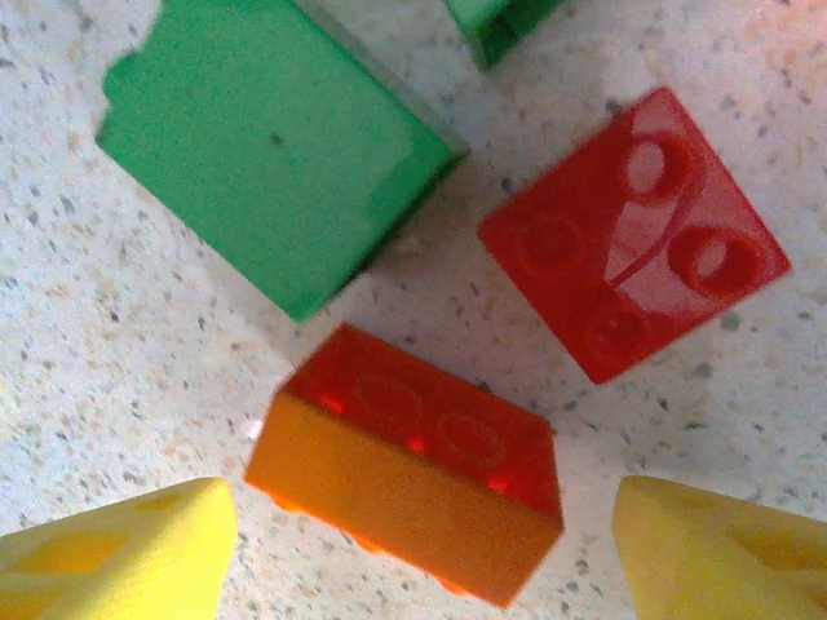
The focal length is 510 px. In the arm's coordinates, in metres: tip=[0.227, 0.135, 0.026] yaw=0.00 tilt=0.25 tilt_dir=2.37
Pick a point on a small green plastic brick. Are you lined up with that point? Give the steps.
Small green plastic brick: pixel (248, 116)
Spot straight below the gripper: (422, 502)
Offset right in the image ≈ -0.018 m
Offset up in the image ≈ 0.066 m
Image right, in the arm's axes = (cos(yaw), sin(yaw)) = (cos(0.00), sin(0.00)) = (1.000, 0.000)
Image up, in the arm's axes = (-sin(yaw), cos(yaw)) = (0.000, 1.000)
Move = offset right × image right + offset up × image up = -0.018 × (1.000, 0.000) + 0.066 × (0.000, 1.000) = (-0.018, 0.066) m
New position = tip + move = (0.227, 0.135) + (-0.018, 0.066) = (0.209, 0.201) m
Length of the move = √((-0.018)² + 0.066²) = 0.068 m
Lined up (within 0.02 m)? 0.068 ≥ 0.02, so no
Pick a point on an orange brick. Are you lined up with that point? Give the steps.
Orange brick: pixel (411, 459)
Spot straight below the gripper: (422, 502)
Offset right in the image ≈ 0.001 m
Offset up in the image ≈ 0.018 m
Image right, in the arm's axes = (cos(yaw), sin(yaw)) = (cos(0.00), sin(0.00)) = (1.000, 0.000)
Image up, in the arm's axes = (-sin(yaw), cos(yaw)) = (0.000, 1.000)
Move = offset right × image right + offset up × image up = 0.001 × (1.000, 0.000) + 0.018 × (0.000, 1.000) = (0.001, 0.018) m
New position = tip + move = (0.227, 0.135) + (0.001, 0.018) = (0.228, 0.153) m
Length of the move = √(0.001² + 0.018²) = 0.018 m
Lined up (within 0.02 m)? 0.018 < 0.02, so yes
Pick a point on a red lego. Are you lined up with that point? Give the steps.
Red lego: pixel (638, 239)
Spot straight below the gripper: (422, 502)
Offset right in the image ≈ 0.033 m
Offset up in the image ≈ 0.049 m
Image right, in the arm's axes = (cos(yaw), sin(yaw)) = (cos(0.00), sin(0.00)) = (1.000, 0.000)
Image up, in the arm's axes = (-sin(yaw), cos(yaw)) = (0.000, 1.000)
Move = offset right × image right + offset up × image up = 0.033 × (1.000, 0.000) + 0.049 × (0.000, 1.000) = (0.033, 0.049) m
New position = tip + move = (0.227, 0.135) + (0.033, 0.049) = (0.260, 0.184) m
Length of the move = √(0.033² + 0.049²) = 0.059 m
Lined up (within 0.02 m)? 0.059 ≥ 0.02, so no
